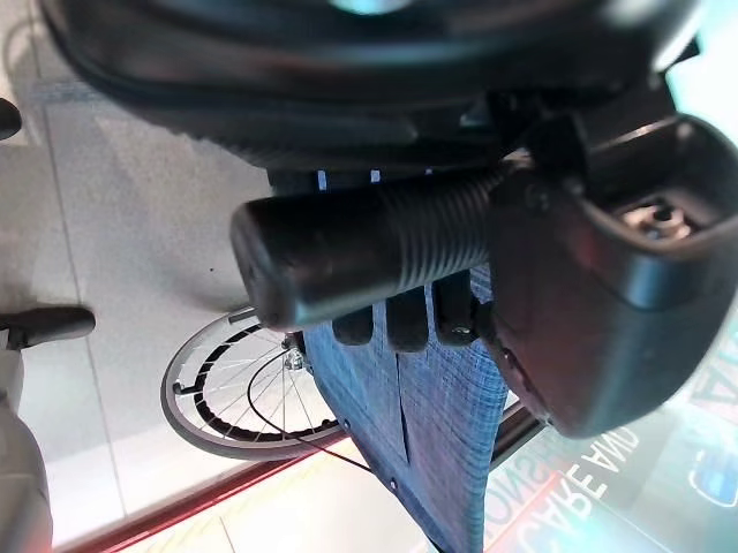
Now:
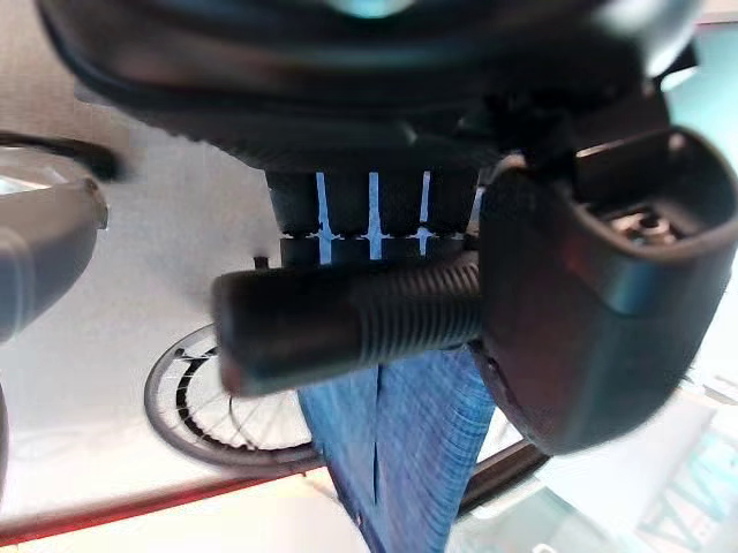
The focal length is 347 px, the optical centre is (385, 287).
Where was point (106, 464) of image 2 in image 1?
hidden
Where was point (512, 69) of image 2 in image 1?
on the gripper
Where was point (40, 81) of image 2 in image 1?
[150, 132]
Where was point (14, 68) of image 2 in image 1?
[126, 126]
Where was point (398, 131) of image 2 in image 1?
on the gripper
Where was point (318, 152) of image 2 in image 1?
on the gripper
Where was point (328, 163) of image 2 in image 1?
on the gripper
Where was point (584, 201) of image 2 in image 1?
on the gripper
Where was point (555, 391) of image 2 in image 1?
on the gripper
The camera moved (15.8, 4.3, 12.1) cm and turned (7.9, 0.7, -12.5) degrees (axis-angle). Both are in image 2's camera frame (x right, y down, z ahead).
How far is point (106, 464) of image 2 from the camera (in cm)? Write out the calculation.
Same point in image 1: hidden, so can't triangulate
Depth by eye ≈ 81.5 cm
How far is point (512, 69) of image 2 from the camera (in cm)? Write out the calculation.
Same point in image 1: it moves with the camera, so can't triangulate
Depth by eye ≈ 4.4 cm
